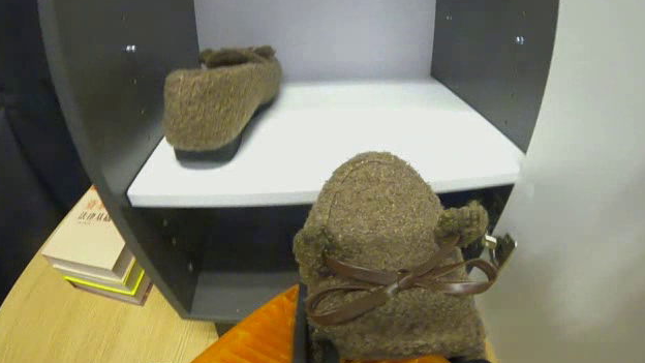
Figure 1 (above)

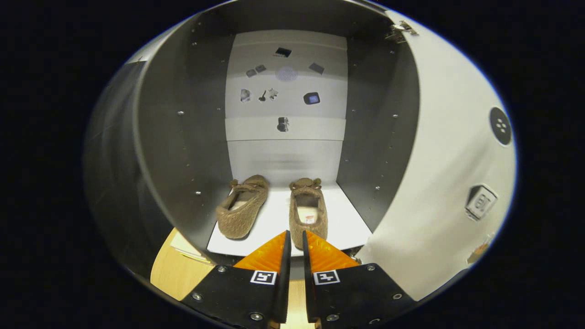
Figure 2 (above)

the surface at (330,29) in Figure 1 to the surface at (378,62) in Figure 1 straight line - 2.8 in
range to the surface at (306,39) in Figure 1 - 13.7 in
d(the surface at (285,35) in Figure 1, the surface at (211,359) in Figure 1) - 14.0 in
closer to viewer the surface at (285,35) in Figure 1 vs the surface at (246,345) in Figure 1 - the surface at (246,345) in Figure 1
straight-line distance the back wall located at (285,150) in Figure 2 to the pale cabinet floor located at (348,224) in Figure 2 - 10.9 in
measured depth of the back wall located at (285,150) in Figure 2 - 16.6 in
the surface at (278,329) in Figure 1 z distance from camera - 4.4 in
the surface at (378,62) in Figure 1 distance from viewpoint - 14.5 in
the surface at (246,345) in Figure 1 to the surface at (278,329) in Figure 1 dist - 0.6 in
